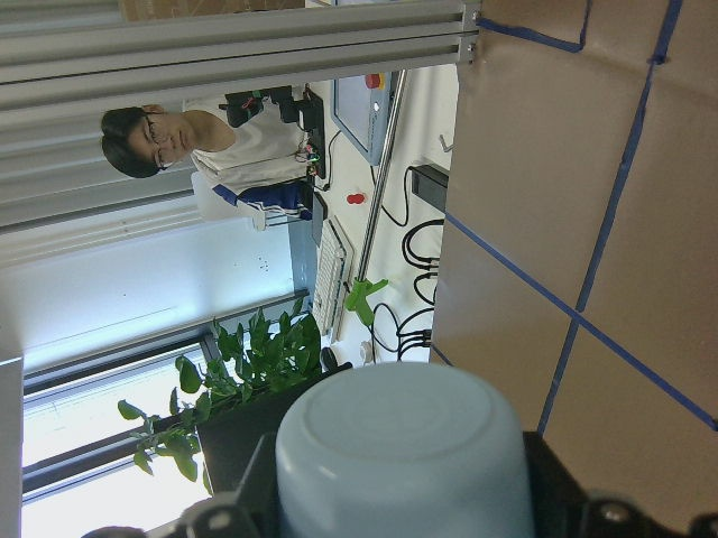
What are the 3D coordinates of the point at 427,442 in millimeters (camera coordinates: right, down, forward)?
(14, 36, 107)

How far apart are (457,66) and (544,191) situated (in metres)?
0.177

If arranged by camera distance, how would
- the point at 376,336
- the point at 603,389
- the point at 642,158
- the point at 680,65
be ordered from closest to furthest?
the point at 680,65, the point at 642,158, the point at 603,389, the point at 376,336

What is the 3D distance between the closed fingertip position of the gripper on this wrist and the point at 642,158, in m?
0.373

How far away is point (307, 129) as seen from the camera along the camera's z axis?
1214mm

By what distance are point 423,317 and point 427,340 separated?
0.045m

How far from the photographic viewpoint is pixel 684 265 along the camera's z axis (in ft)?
1.364

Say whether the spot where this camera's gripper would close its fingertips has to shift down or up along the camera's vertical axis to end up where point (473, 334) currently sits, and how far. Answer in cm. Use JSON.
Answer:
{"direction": "down", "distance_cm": 3.4}

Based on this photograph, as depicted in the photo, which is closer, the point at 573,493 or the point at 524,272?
the point at 573,493

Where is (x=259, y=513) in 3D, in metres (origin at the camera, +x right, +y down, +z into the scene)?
(-0.022, 0.053, 0.114)

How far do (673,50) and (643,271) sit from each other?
178mm

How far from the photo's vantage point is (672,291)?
432 mm

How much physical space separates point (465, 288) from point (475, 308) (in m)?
0.031

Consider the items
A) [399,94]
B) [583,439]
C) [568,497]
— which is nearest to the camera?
[568,497]

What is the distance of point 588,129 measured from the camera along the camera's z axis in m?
0.465

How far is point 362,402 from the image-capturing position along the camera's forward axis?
123 mm

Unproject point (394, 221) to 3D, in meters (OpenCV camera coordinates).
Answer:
(0.063, -0.091, 0.997)

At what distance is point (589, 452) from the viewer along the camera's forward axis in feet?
1.890

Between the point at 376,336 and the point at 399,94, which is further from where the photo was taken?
the point at 376,336

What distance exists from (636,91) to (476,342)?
0.401 meters

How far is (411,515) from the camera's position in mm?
98

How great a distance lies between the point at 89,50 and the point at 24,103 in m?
0.064

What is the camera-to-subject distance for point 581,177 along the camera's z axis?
48.6 centimetres

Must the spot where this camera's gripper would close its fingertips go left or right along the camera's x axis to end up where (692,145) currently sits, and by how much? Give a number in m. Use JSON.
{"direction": "right", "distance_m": 0.234}

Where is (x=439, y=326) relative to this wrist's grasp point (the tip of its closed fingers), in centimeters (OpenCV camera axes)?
(10.9, 3.2, 64.8)

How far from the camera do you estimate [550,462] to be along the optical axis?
0.432ft
